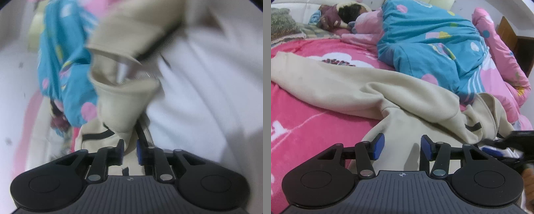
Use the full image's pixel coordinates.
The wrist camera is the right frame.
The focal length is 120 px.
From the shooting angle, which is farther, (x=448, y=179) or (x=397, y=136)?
(x=397, y=136)

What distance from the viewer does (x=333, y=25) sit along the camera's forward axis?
58.1cm

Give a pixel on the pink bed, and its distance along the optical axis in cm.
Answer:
(304, 108), 14.6 cm

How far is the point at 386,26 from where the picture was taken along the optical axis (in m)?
0.446

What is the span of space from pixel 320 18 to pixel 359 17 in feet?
1.102

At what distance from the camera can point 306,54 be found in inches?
11.25

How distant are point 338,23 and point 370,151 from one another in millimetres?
874

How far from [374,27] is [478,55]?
526mm

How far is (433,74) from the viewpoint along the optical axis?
339 millimetres

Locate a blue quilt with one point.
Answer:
[428,44]

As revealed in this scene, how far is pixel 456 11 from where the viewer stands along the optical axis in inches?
63.87

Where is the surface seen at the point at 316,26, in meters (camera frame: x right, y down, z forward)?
(-0.580, -0.555, 0.536)

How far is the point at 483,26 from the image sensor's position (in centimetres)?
51.3

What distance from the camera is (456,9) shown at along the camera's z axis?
1601 millimetres

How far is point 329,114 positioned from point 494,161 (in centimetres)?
20.6

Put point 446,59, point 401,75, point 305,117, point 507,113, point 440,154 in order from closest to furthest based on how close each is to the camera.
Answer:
1. point 440,154
2. point 305,117
3. point 401,75
4. point 446,59
5. point 507,113

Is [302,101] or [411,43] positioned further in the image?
[411,43]

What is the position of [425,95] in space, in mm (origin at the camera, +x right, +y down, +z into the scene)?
(38, -23, 210)

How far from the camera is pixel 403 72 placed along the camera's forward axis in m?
0.327
